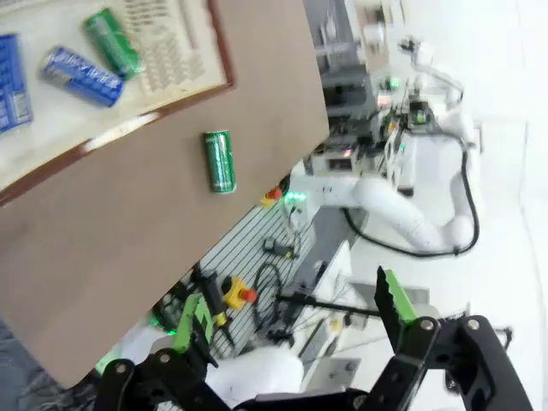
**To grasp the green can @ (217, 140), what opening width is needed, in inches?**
~1.9 in

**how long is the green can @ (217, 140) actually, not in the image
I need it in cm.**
~13.0 cm

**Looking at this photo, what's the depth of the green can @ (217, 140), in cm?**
~61.0 cm

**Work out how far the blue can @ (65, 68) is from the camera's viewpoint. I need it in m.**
~0.317 m

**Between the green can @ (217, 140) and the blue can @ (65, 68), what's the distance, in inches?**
~13.4 in

